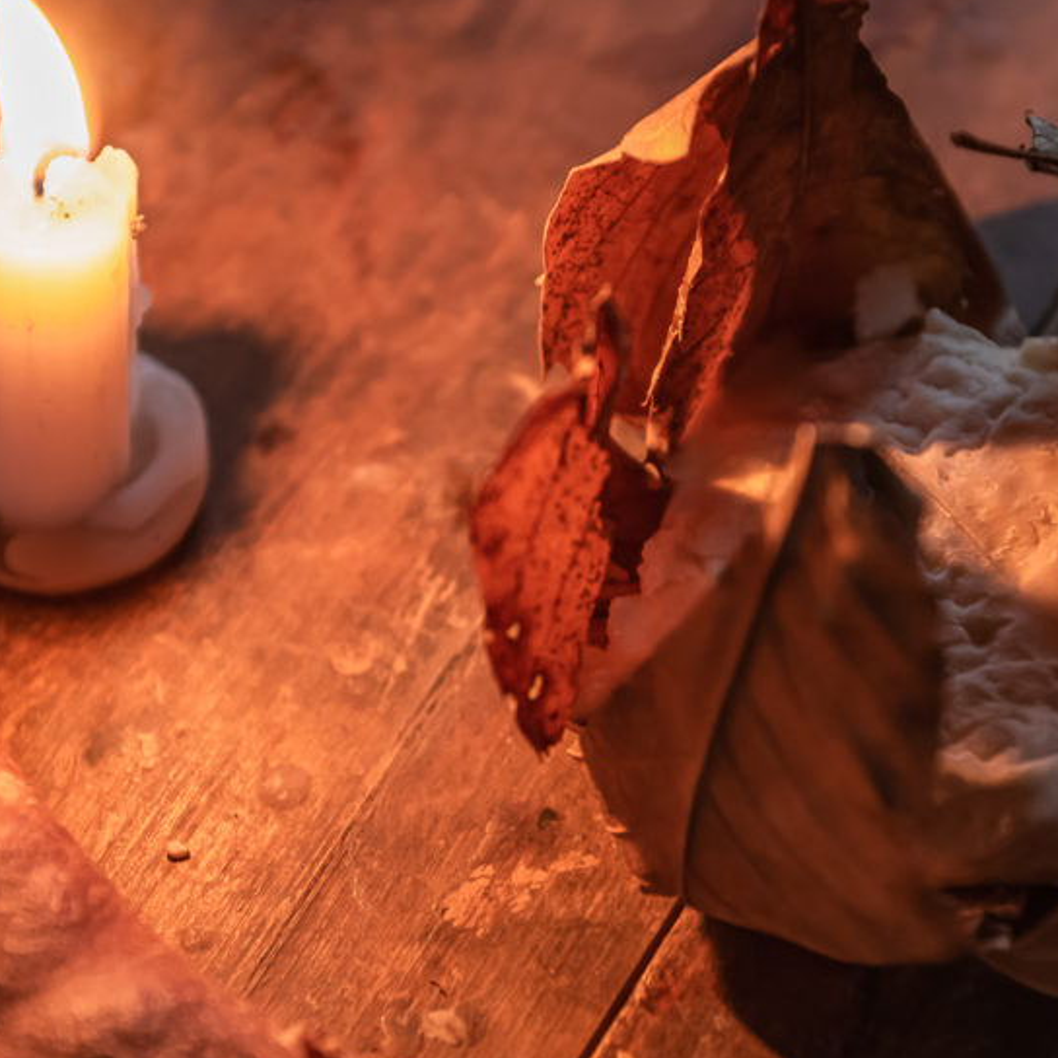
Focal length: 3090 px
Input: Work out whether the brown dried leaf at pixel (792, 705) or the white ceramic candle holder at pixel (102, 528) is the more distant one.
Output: the white ceramic candle holder
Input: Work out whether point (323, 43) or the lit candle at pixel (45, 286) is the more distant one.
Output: point (323, 43)
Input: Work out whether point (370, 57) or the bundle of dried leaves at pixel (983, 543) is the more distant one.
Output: point (370, 57)
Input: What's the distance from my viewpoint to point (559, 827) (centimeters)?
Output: 39.2 cm
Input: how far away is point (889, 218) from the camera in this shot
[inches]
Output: 15.2 in
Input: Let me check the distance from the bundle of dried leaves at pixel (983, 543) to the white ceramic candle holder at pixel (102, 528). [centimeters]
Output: 12.1 cm
